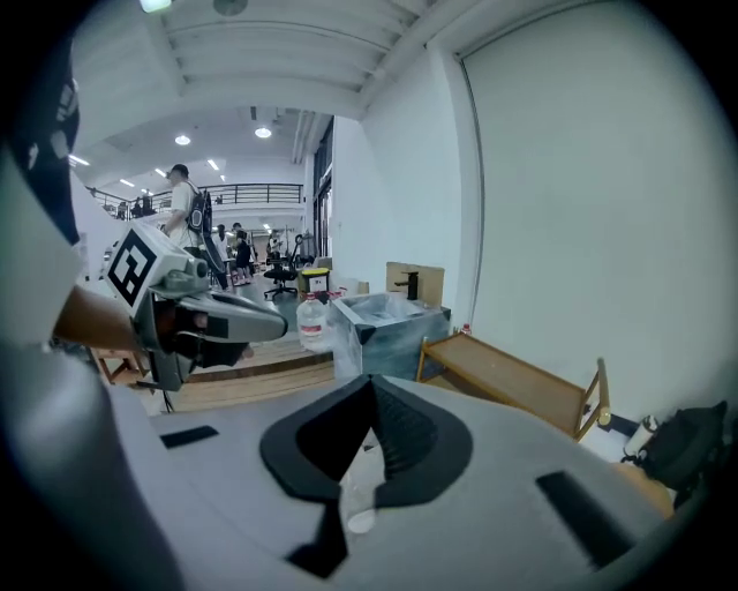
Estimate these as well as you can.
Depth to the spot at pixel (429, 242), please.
100.3 cm
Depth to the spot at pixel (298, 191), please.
596.0 cm
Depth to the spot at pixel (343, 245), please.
246.6 cm
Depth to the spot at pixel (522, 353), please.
69.4 cm
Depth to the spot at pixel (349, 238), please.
218.9 cm
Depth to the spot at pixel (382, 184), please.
139.4 cm
